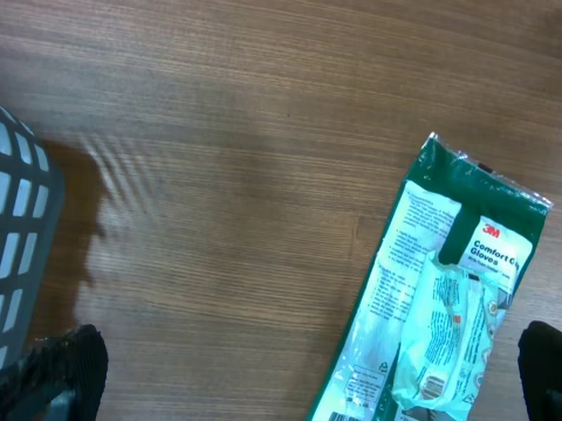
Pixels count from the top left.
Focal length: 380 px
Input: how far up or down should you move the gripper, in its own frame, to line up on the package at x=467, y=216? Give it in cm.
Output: 7.5 cm down
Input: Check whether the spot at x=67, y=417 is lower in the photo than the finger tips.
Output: yes
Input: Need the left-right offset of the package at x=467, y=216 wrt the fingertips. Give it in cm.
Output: 12.6 cm right
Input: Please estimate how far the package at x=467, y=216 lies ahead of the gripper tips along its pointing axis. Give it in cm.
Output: 22.0 cm
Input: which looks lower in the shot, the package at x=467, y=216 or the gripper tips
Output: the gripper tips
